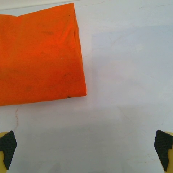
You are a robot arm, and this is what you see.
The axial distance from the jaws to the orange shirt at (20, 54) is 14.8 cm.
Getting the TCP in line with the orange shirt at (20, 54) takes 9.7 cm left and 2.2 cm up.
